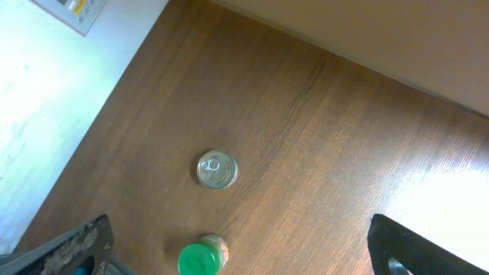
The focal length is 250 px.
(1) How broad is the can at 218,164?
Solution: 3.1 inches
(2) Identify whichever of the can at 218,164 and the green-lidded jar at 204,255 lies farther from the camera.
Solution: the can
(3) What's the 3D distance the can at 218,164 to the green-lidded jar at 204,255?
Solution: 6.3 inches
